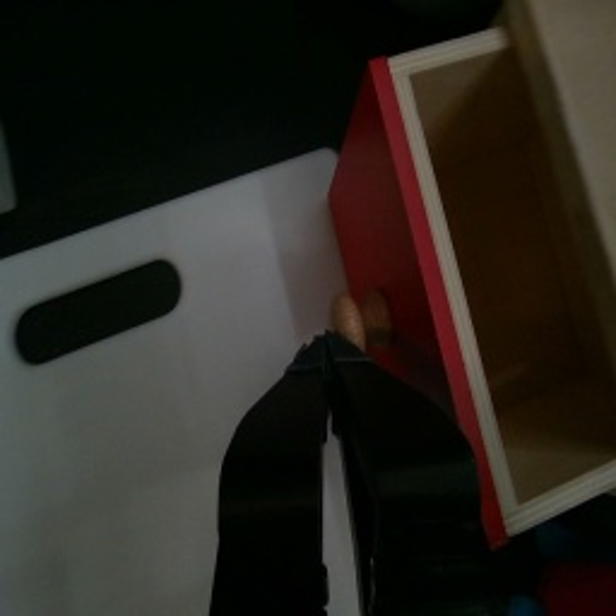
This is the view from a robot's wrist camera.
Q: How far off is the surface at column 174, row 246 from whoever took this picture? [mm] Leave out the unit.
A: 203
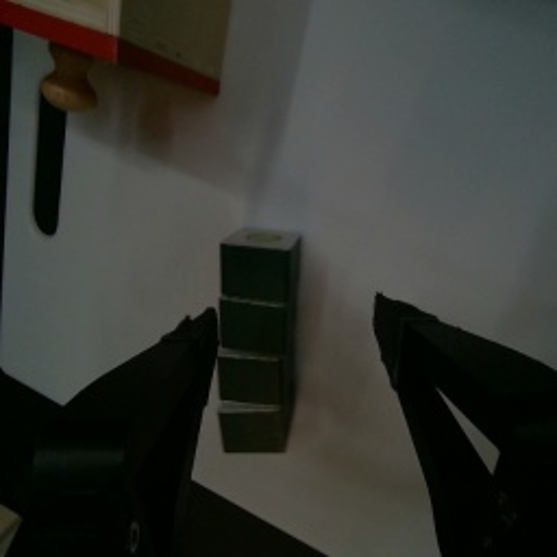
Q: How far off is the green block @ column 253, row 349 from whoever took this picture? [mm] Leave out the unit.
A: 177
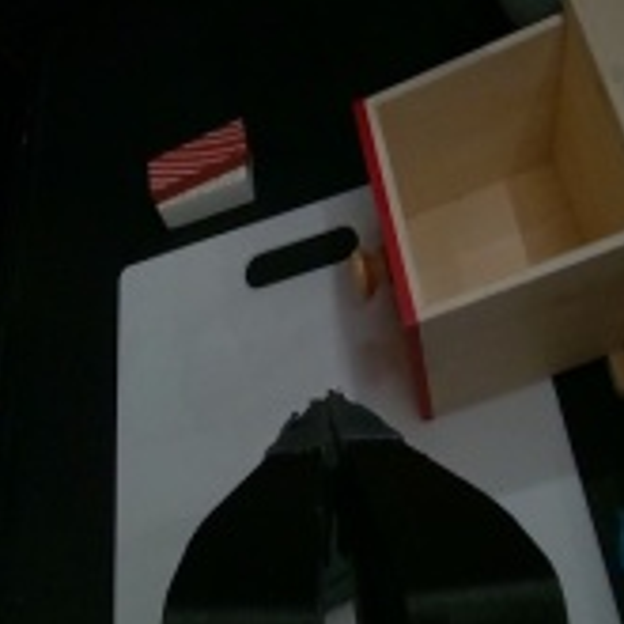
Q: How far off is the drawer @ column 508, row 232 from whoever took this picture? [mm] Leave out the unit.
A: 386
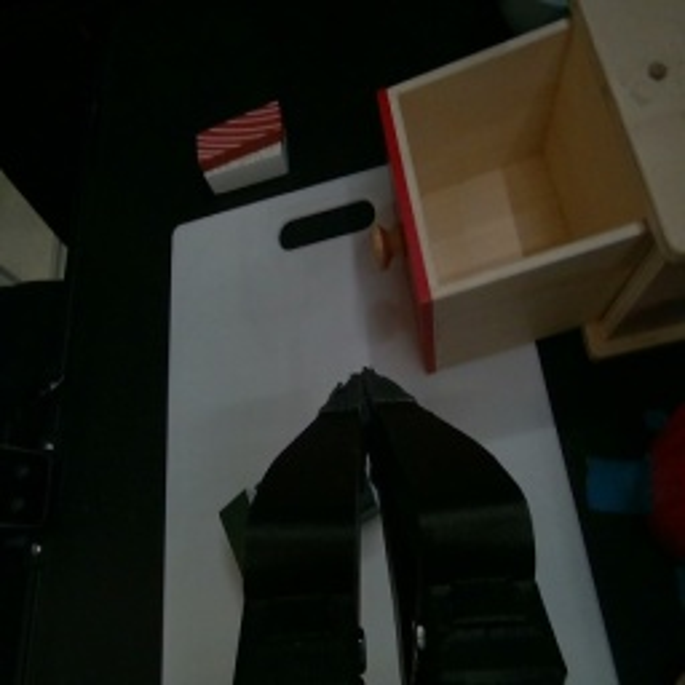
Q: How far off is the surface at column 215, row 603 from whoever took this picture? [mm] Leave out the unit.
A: 283
